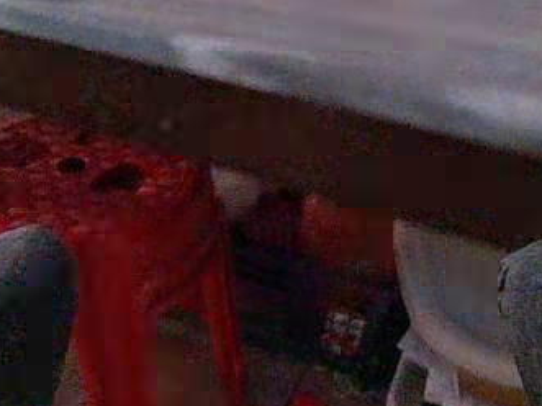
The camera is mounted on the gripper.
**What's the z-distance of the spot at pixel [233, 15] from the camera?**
339 mm

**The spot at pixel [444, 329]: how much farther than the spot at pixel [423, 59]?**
426 mm

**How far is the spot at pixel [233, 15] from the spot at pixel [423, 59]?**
99 mm

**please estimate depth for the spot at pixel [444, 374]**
714 mm

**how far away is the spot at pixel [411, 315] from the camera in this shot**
768 mm

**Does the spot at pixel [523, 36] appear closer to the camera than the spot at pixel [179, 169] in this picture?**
yes

